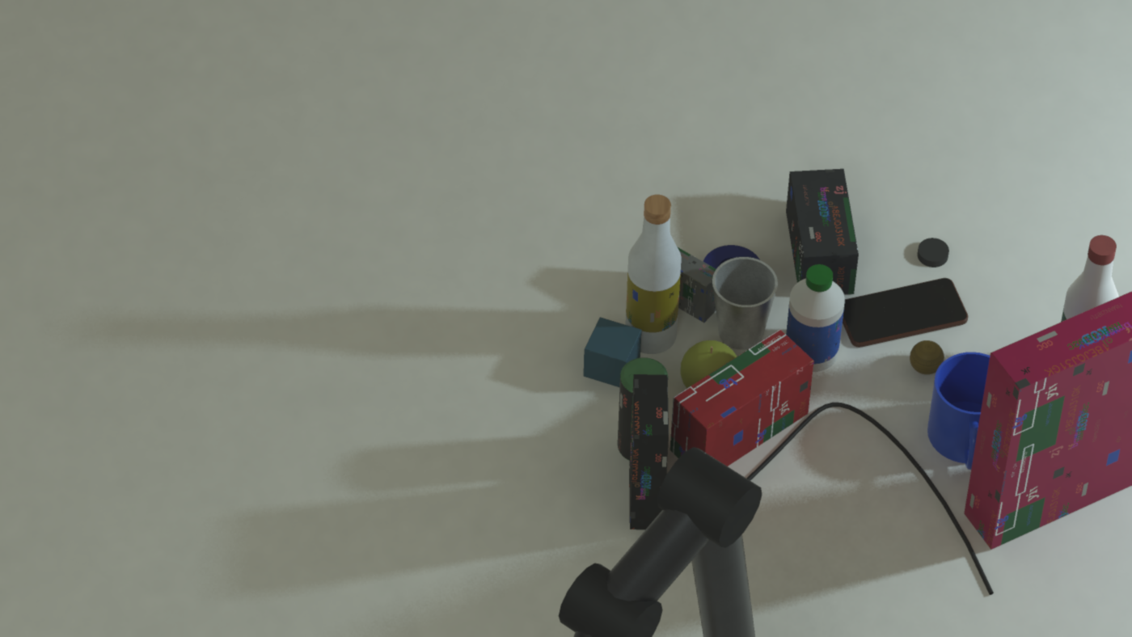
1. For this image, determine the depth of the box seen at (648, 447). Tell me briefly.
I'd say 4.06m.
2. What's the distance from my viewpoint to the bottle seen at (817, 316)? Tell me briefly.
Looks like 4.25m.
3. For the log: distance between the surface at (1013, 115) and the bottle seen at (817, 316)? Tell me briefly.
Close to 0.49m.
4. Find the distance between the surface at (626, 434) and the surface at (1087, 490). Tell me briefly.
Approximately 0.52m.
5. Distance from the surface at (551, 385) to the box seen at (648, 447)? Tell me briefly.
~0.28m
6. Could you estimate how far the surface at (551, 385) is from the camera? Tell me briefly.
4.31m or so.
